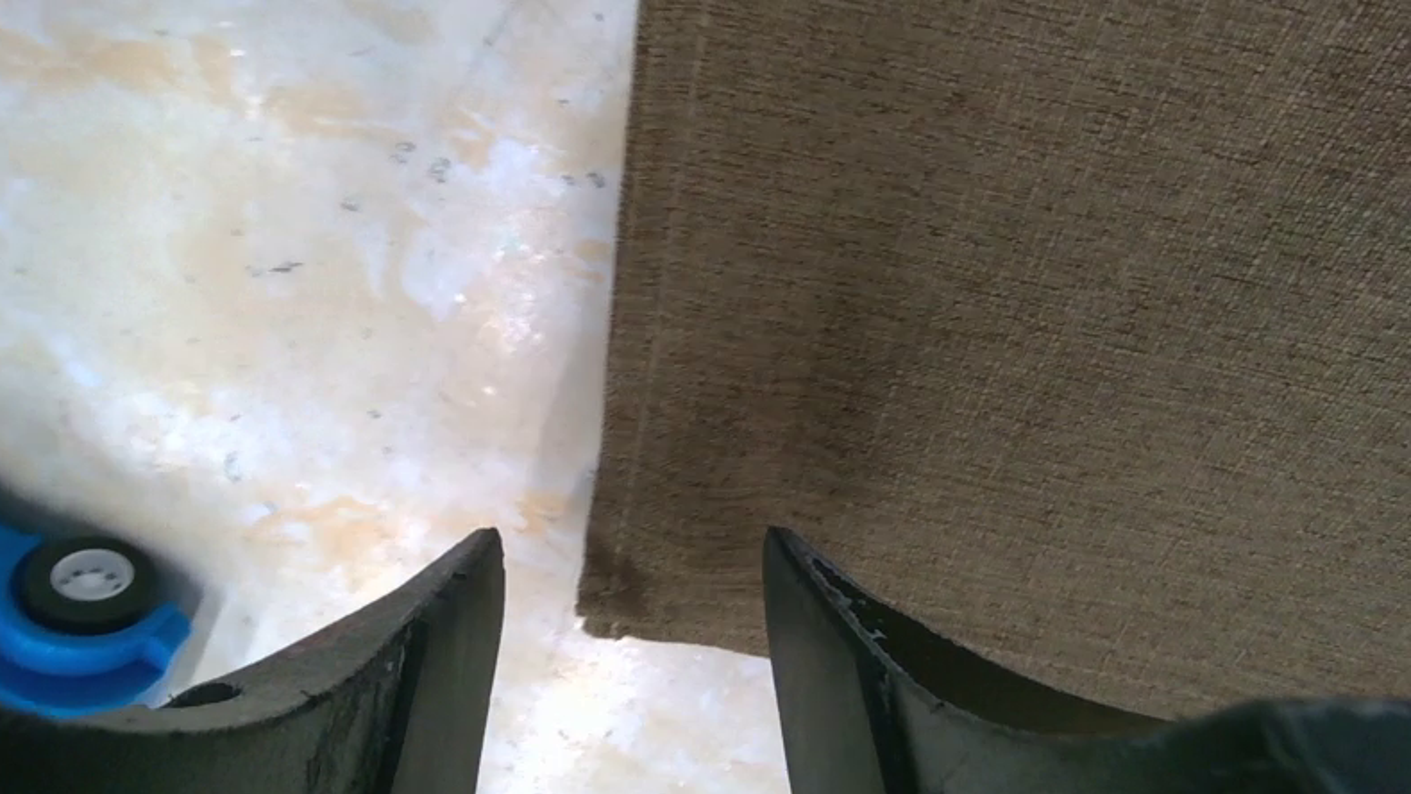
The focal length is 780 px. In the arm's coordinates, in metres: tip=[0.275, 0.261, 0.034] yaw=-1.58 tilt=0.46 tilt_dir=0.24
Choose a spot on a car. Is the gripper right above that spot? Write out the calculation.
Car: pixel (38, 625)
Where the gripper would land: (642, 503)
Gap right in the picture ~ -0.131 m
Gap up in the picture ~ -0.029 m
Picture right, in the arm's axes = (cos(yaw), sin(yaw)) = (cos(-1.58), sin(-1.58)) = (-0.009, -1.000)
Picture up, in the arm's axes = (-sin(yaw), cos(yaw)) = (1.000, -0.009)
Move = gap right * picture right + gap up * picture up = -0.131 * (-0.009, -1.000) + (-0.029) * (1.000, -0.009) = (-0.028, 0.131) m
Target = tip + move = (0.275, 0.261) + (-0.028, 0.131) = (0.247, 0.392) m
Length of the move = sqrt((-0.028)**2 + 0.131**2) = 0.134 m
Lined up (within 0.02 m)? 0.134 >= 0.02, so no
